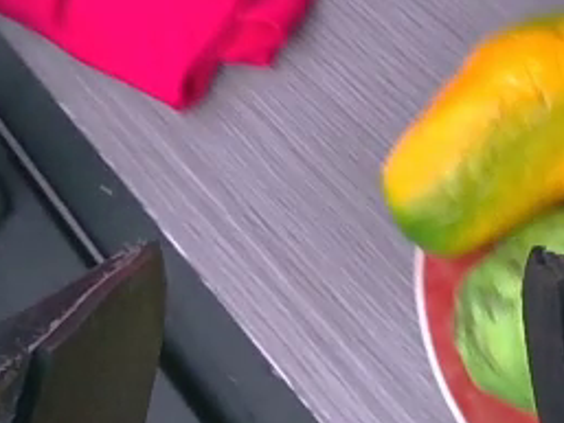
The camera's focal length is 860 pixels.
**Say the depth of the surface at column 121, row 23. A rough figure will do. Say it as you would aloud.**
seventeen inches

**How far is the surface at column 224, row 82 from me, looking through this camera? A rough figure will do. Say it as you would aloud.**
seventeen inches

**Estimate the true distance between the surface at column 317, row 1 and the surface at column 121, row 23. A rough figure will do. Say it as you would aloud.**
four inches

